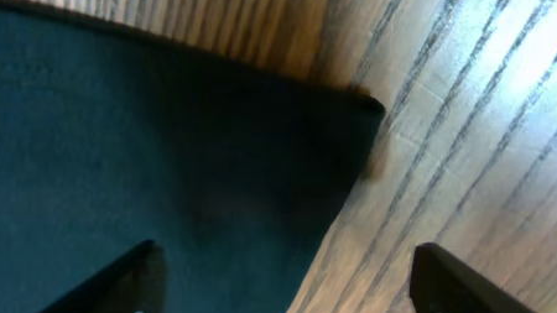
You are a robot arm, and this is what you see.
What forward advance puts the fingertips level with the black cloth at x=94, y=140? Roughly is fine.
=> 0.02 m.
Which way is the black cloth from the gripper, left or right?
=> Left.
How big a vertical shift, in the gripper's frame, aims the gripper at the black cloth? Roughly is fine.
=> 0.02 m up.
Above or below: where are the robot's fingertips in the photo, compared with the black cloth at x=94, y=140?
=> Below.
